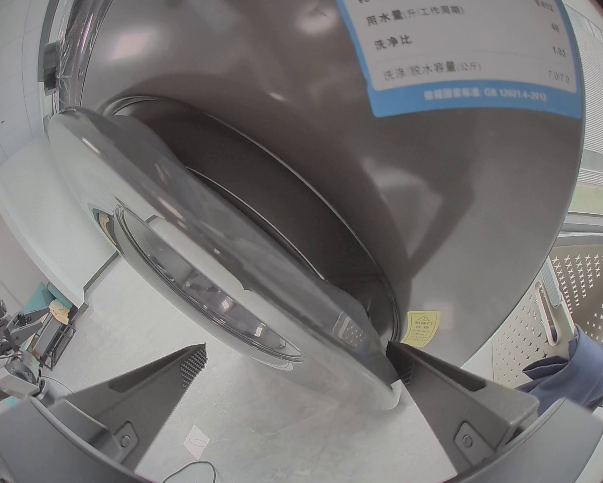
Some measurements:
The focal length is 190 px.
depth to the spot at (216, 312): 351 mm
the spot at (442, 319) camera depth: 91 mm
depth of the spot at (326, 404): 435 mm
the spot at (332, 410) camera depth: 418 mm
closer: the spot at (390, 275) or the spot at (161, 301): The spot at (390, 275)
